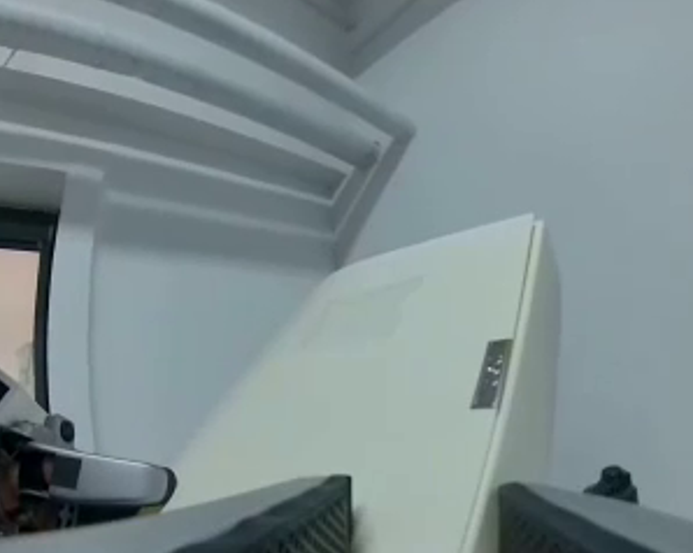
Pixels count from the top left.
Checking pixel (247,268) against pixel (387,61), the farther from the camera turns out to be pixel (387,61).
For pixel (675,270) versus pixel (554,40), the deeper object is pixel (554,40).
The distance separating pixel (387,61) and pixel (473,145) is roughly 79 centimetres.
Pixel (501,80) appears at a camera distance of 110 centimetres.
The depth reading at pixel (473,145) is 116 centimetres.
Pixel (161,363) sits 108 centimetres from the camera.
